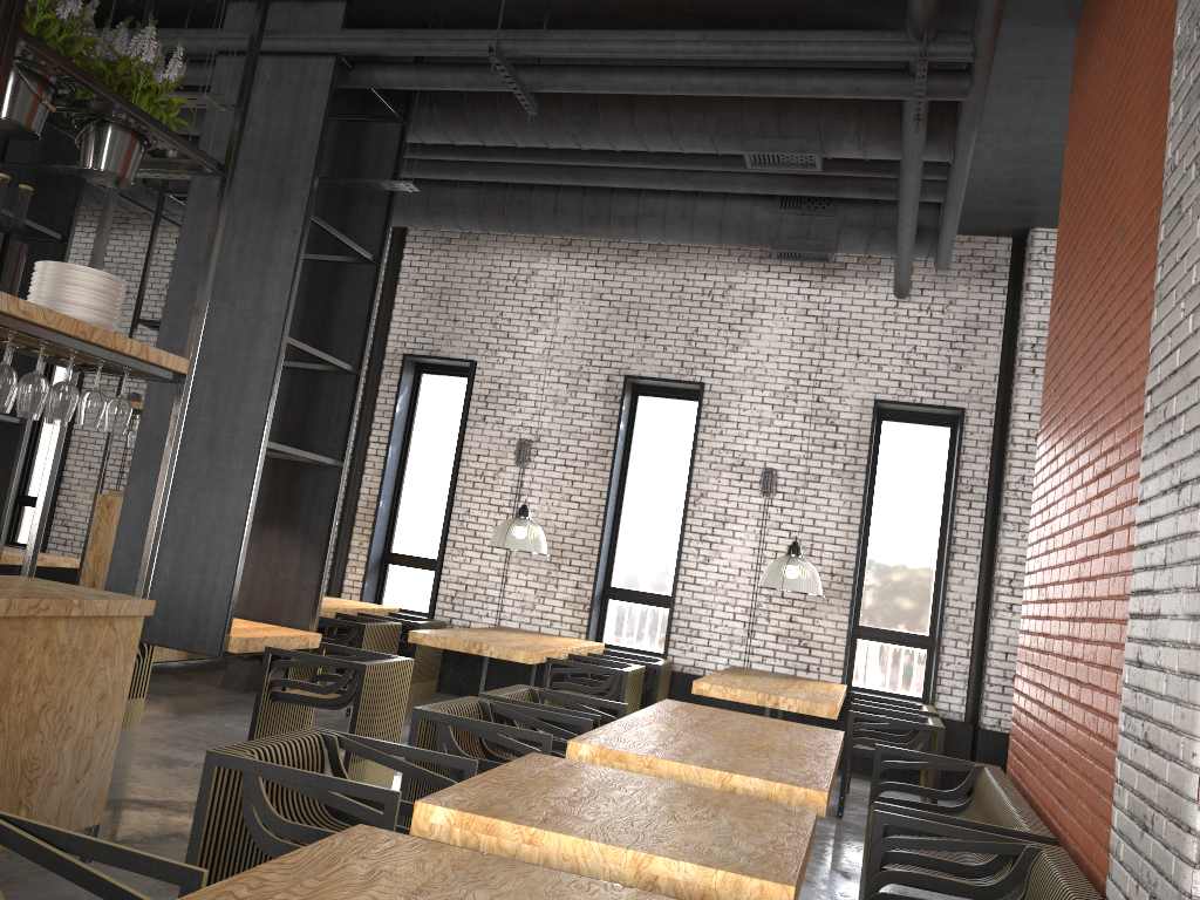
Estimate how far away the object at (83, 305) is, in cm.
412.8
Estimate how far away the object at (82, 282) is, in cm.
413.8
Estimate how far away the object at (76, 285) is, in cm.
413.6
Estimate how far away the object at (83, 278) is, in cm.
414.0
